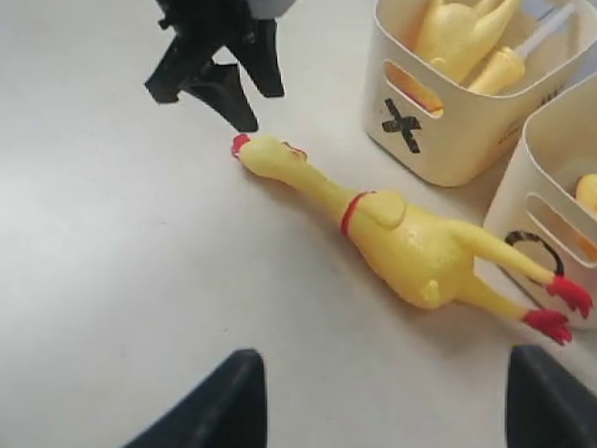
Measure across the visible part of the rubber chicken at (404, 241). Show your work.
Physical size ~ 7.2 cm
Edge pixels: (387, 282), (419, 208)
Apparent size = sqrt((419 - 387)**2 + (282 - 208)**2) = 81 px
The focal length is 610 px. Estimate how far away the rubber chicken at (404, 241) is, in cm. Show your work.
Distance from the camera = focal length * physical size / apparent size = 610 * 7.2 / 81 = 54.2 cm
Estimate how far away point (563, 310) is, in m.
0.577
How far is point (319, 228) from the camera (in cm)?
60.5
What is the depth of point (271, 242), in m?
0.583
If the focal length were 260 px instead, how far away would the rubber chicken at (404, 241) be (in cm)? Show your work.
Distance from the camera = focal length * physical size / apparent size = 260 * 7.2 / 81 = 23.1 cm
